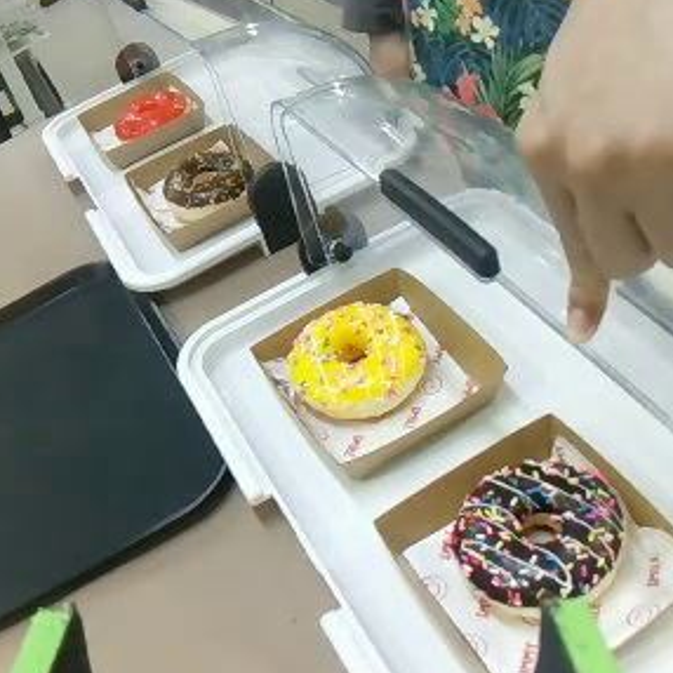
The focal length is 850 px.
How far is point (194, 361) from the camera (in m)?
0.634
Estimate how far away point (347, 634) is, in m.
0.438
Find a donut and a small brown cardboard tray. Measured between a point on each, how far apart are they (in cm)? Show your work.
Donut: pixel (358, 361), depth ≈ 58.7 cm
Small brown cardboard tray: pixel (483, 368), depth ≈ 54.5 cm
Gap across the image ≈ 7.9 cm
Depth gap = 58.7 - 54.5 = 4.2 cm
Straight-line distance = sqrt(gap across the image^2 + depth gap^2) = sqrt(7.9^2 + 4.2^2) = 8.9 cm
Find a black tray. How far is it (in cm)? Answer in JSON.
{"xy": [50, 438], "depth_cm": 65.6}
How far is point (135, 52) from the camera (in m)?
1.039
